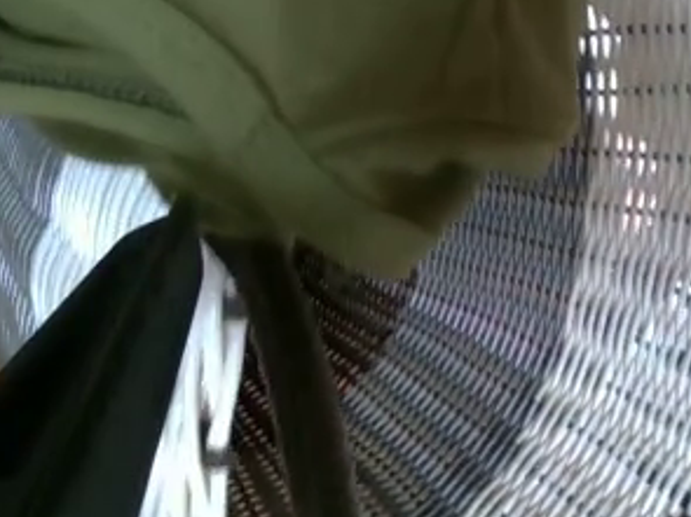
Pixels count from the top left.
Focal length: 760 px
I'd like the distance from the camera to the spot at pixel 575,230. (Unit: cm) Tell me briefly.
Roughly 49.1 centimeters from the viewpoint.
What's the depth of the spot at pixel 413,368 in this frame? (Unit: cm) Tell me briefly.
Close to 59.4 centimeters.
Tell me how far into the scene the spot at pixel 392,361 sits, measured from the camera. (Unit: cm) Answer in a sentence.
The depth is 61.2 centimeters.
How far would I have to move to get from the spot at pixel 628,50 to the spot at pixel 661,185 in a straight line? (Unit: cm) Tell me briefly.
Estimated: 8.1 centimeters.
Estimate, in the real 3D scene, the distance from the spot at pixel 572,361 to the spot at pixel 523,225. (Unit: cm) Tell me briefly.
Somewhere around 10.1 centimeters.
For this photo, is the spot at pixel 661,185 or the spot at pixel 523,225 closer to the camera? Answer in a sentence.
It's the spot at pixel 661,185.
